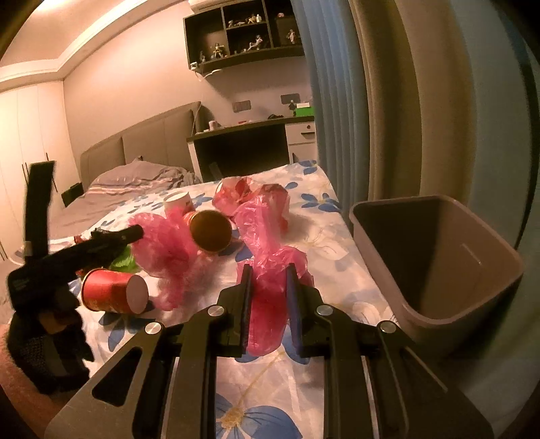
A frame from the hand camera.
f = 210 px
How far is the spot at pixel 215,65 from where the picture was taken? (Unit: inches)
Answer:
I'd say 54.9 in.
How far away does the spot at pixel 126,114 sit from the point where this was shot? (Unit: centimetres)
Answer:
Around 170.4 cm.
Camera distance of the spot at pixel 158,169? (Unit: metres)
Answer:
It's 1.581 m away.
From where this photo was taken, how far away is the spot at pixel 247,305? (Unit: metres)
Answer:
Roughly 0.085 m from the viewpoint.
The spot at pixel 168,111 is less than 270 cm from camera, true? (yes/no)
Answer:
Yes.
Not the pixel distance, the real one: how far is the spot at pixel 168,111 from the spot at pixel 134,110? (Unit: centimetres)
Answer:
I'd say 48.6 cm.
